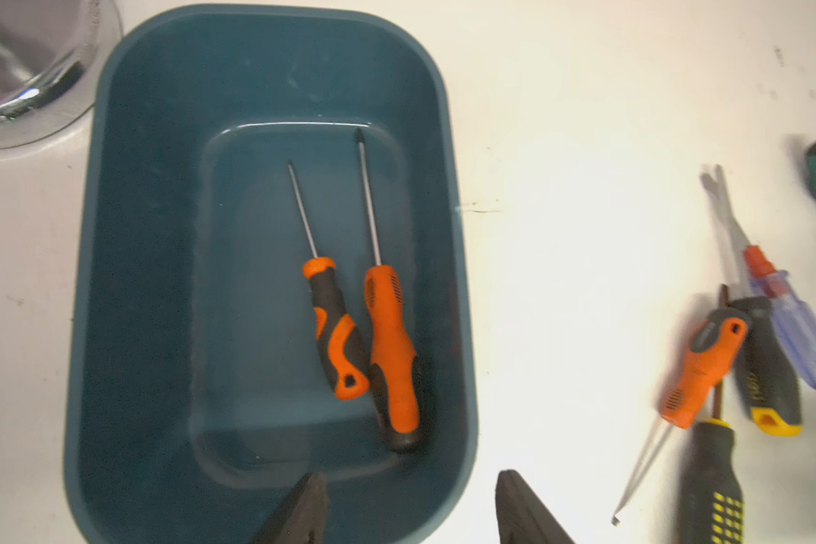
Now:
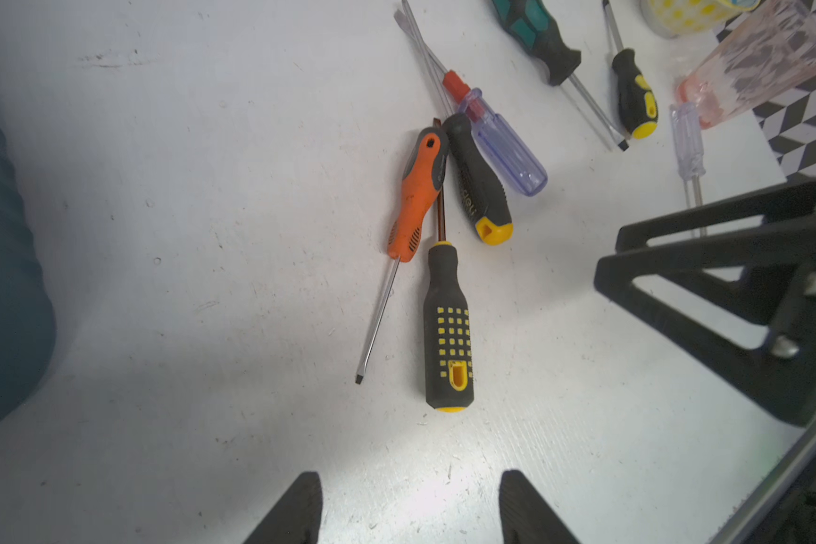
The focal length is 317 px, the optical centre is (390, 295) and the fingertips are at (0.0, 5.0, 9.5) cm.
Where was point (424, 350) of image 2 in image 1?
[680, 518]
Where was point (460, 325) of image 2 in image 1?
[737, 518]
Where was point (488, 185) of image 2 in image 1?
[784, 381]
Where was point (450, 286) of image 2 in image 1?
[728, 472]
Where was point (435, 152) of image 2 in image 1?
[739, 339]
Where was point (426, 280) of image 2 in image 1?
[692, 450]
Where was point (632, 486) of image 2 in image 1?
out of view
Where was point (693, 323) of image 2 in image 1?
out of view
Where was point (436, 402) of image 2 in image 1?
out of view
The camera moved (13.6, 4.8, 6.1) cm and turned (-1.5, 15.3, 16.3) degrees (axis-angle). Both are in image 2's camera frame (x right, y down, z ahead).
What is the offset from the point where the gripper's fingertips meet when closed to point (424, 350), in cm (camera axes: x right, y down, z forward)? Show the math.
In image 1: (680, 518)
Lens distortion: small
With the camera's turn undone = (680, 518) rotated by (1.5, -15.3, -16.3) degrees = (587, 405)
Shift in x = 587 - 424 = 163 px
Pixels from centre = 587 - 390 = 197 px
Depth = (focal length × move right - pixels from centre × move ahead) / shift = (317 × 13.6 - 197 × 6.1) / 163 = (4311.2 - 1201.7) / 163 = 3109.5 / 163 = 19.1 cm
Right of the camera ≈ 2.0 cm
Down from the camera ≈ 3.1 cm
From the fingertips = (right, down, depth) - fingertips = (2.0, 3.1, 19.1) - (0.0, 5.0, 9.5) = (2.0, -1.9, 9.6) cm
Between the fingers? no
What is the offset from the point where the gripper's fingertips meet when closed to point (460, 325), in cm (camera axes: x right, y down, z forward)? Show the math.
In image 1: (737, 518)
Lens distortion: small
With the camera's turn undone = (737, 518) rotated by (1.5, -15.3, -16.3) degrees = (621, 388)
Shift in x = 621 - 460 = 161 px
Pixels from centre = 621 - 390 = 231 px
Depth = (focal length × move right - pixels from centre × move ahead) / shift = (317 × 13.6 - 231 × 6.1) / 161 = (4311.2 - 1409.1) / 161 = 2902.1 / 161 = 18.0 cm
Right of the camera ≈ 3.9 cm
Down from the camera ≈ 1.5 cm
From the fingertips = (right, down, depth) - fingertips = (3.9, 1.5, 18.0) - (0.0, 5.0, 9.5) = (3.9, -3.5, 8.5) cm
Between the fingers? no
